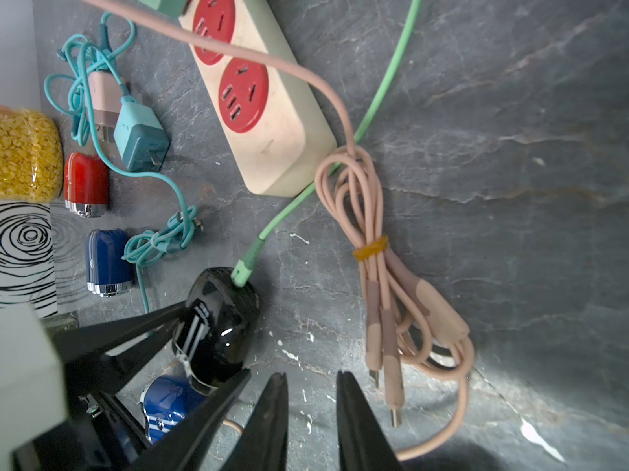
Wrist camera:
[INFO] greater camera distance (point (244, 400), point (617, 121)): Point (244, 400)
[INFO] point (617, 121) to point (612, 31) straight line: 2.7 centimeters
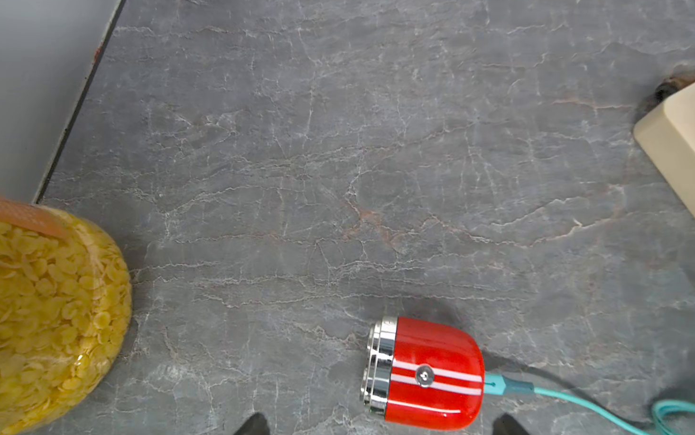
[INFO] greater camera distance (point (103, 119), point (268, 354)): Point (103, 119)
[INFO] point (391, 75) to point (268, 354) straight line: 22.3 centimeters
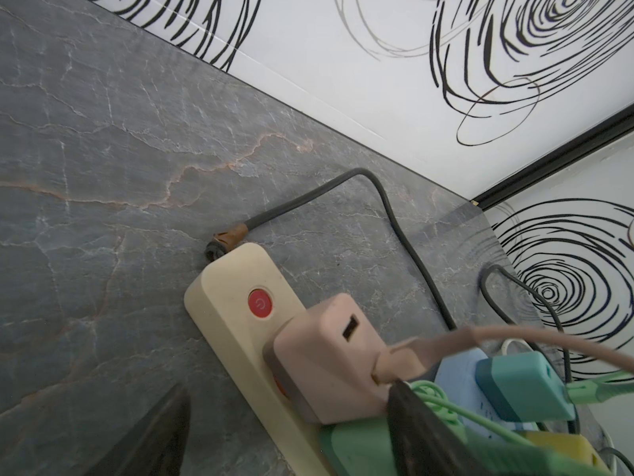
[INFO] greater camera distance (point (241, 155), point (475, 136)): Point (475, 136)
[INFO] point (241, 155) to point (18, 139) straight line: 13.6 centimeters
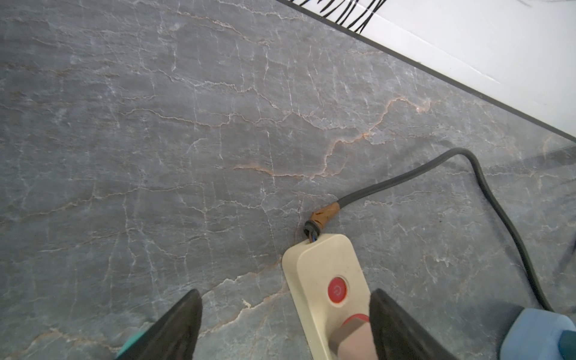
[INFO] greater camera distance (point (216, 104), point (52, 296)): Point (216, 104)
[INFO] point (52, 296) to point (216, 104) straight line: 14.6 centimeters
